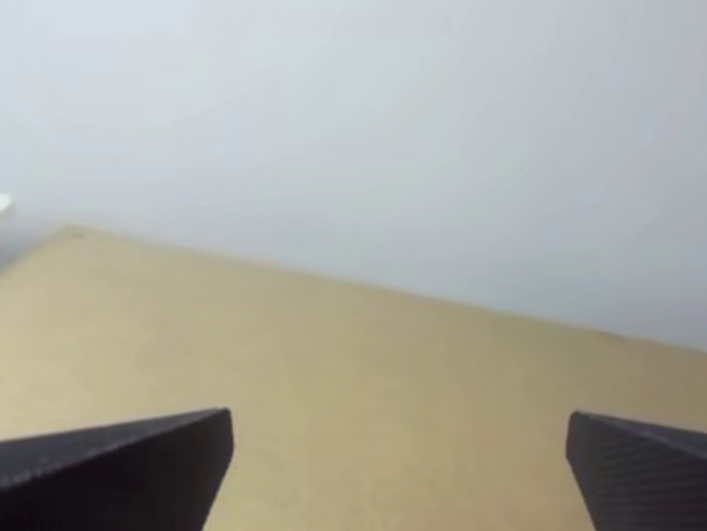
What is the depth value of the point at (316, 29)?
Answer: approx. 60.9 cm
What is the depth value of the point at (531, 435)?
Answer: approx. 37.3 cm
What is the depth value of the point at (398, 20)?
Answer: approx. 60.6 cm
